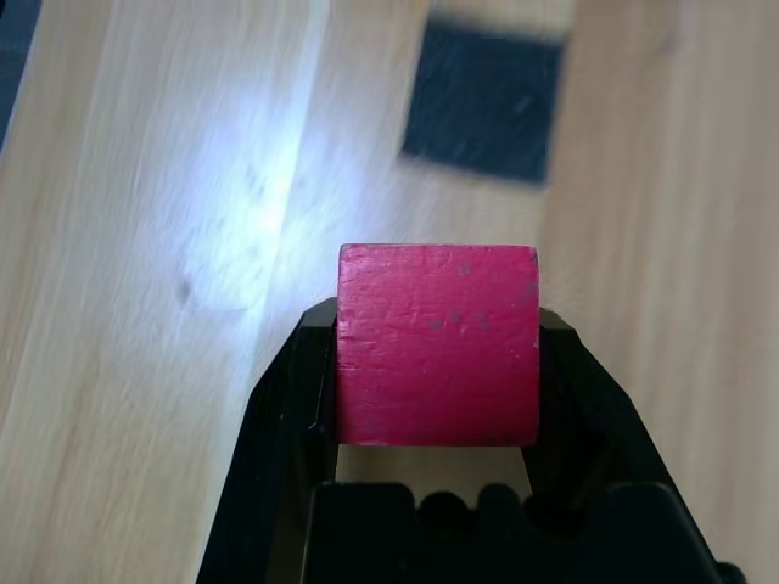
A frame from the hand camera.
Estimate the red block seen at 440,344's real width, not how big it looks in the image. I'd put it at 4.2 cm.
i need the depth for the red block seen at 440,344 9.9 cm or so.
